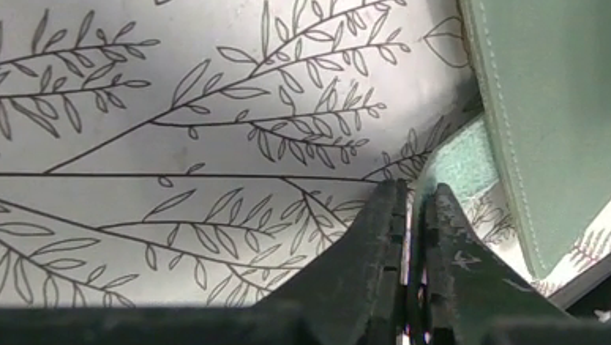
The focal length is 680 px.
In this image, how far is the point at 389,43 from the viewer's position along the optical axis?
0.13 meters

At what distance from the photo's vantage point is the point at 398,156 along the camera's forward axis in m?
0.15

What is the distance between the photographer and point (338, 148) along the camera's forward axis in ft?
0.45

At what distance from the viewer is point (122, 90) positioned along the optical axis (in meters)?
0.11

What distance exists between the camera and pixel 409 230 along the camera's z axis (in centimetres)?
13.1

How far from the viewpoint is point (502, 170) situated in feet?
0.52

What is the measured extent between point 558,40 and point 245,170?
0.246ft

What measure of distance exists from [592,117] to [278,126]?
0.09 metres

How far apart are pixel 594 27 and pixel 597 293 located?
0.14 meters

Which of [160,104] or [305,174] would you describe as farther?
[305,174]

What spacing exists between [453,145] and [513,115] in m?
0.01

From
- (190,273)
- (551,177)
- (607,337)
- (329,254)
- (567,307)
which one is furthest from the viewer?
(567,307)

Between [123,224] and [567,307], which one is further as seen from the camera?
[567,307]

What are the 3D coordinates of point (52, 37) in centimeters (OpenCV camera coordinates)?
(-3.4, -1.9, 9.8)

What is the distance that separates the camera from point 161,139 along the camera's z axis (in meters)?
0.12

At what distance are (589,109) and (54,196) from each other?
0.403 ft

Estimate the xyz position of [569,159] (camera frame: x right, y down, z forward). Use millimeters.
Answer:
(68, -3, 168)

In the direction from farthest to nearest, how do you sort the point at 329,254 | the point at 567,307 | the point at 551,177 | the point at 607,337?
the point at 567,307 > the point at 551,177 > the point at 329,254 > the point at 607,337

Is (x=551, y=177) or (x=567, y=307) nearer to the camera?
(x=551, y=177)

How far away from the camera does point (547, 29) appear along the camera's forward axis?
0.463 feet

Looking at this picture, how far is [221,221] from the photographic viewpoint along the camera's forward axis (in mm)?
129

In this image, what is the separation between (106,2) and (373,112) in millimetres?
57

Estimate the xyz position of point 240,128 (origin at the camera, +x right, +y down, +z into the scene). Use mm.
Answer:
(-11, -8, 122)
